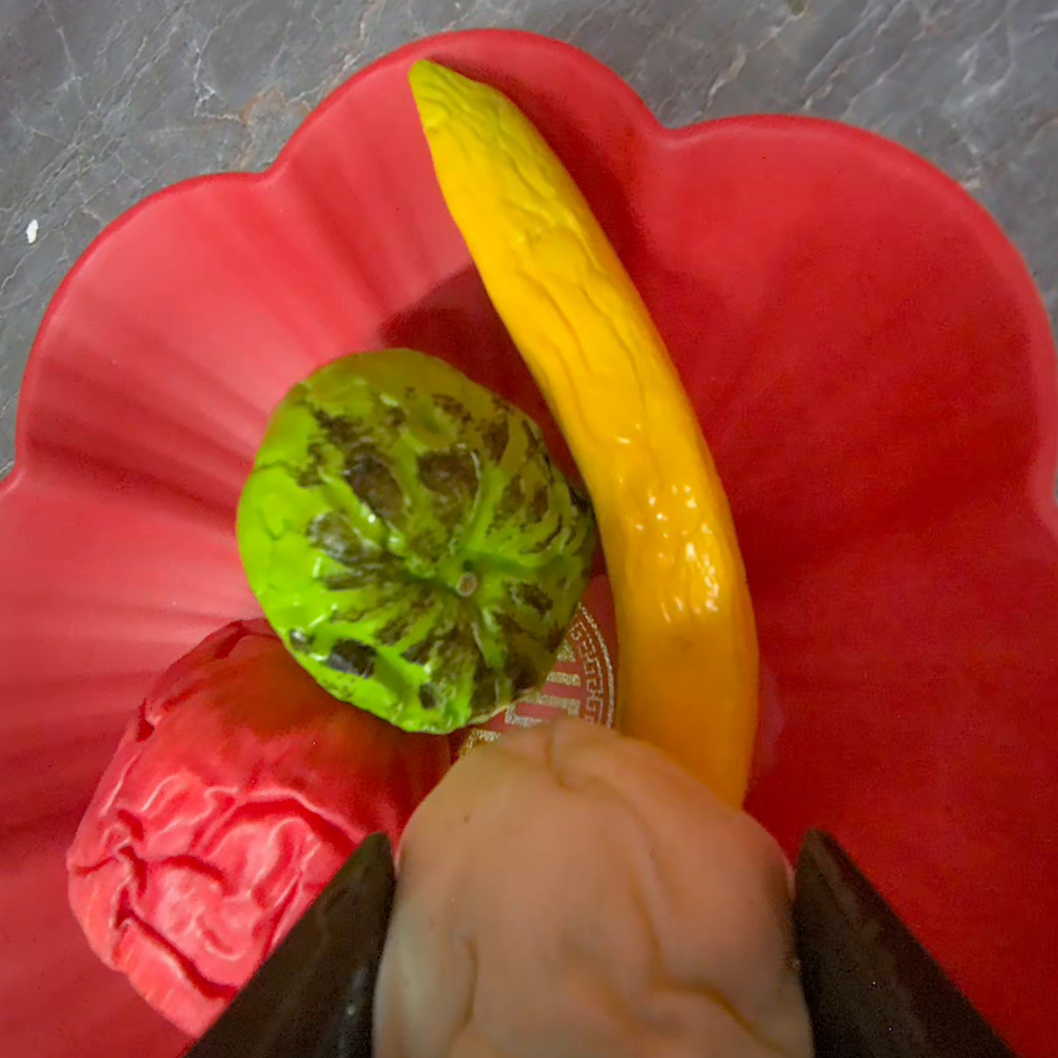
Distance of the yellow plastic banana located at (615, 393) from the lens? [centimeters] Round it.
12 centimeters

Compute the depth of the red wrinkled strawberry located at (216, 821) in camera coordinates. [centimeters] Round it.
11 centimeters

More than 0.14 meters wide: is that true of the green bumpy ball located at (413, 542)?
no

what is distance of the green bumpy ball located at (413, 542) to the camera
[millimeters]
104 millimeters

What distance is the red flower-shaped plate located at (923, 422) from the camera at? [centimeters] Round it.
12 centimeters

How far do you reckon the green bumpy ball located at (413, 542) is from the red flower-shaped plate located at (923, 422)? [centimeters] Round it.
9 centimeters

